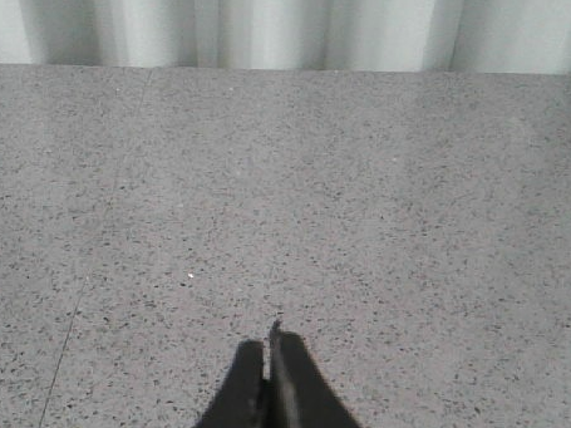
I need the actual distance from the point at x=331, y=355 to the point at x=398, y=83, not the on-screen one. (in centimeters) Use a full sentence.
The vector from the point at x=331, y=355 to the point at x=398, y=83 has a length of 35.5 cm.
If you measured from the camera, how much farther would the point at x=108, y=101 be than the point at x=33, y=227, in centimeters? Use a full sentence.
Seen from the camera, the point at x=108, y=101 lies further off than the point at x=33, y=227 by about 14.7 cm.
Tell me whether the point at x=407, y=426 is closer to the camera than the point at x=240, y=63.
Yep
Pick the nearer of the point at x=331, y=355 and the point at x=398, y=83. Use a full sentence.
Looking at the point at x=331, y=355 and the point at x=398, y=83, the camera sits closer to the point at x=331, y=355.
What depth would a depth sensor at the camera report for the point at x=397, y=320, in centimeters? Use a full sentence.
The scene depth at the point at x=397, y=320 is 36.2 cm.
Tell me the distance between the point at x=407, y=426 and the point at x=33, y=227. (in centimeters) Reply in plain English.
Straight-line distance, the point at x=407, y=426 to the point at x=33, y=227: 26.8 cm.
